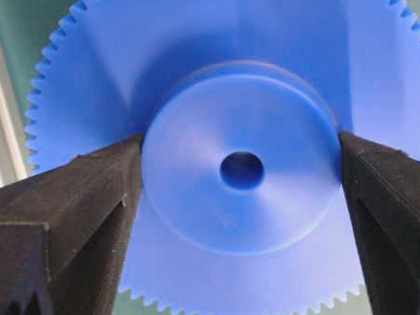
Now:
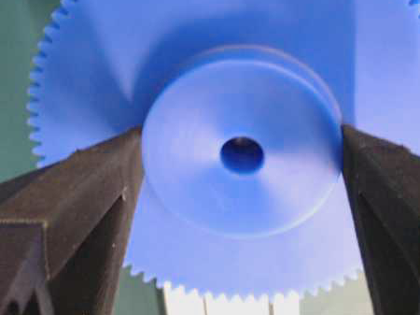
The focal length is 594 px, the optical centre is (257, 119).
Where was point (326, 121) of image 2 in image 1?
moved
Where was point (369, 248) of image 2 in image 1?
on the gripper
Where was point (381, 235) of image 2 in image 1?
on the gripper
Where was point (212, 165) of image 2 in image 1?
moved
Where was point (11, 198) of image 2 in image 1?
on the gripper
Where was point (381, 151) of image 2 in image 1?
on the gripper
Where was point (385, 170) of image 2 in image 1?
on the gripper
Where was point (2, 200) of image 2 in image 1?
on the gripper
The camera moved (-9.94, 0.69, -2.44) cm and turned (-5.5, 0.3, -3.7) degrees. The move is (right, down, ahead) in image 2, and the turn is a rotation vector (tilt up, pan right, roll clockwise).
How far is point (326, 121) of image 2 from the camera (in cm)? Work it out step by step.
In image 1: it moved, so can't triangulate
Depth ≈ 15.0 cm
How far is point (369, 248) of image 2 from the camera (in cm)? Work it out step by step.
In image 1: it moves with the camera, so can't triangulate
Depth ≈ 13.4 cm
